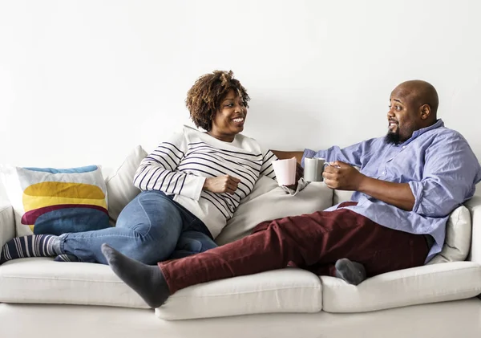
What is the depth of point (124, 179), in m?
2.525
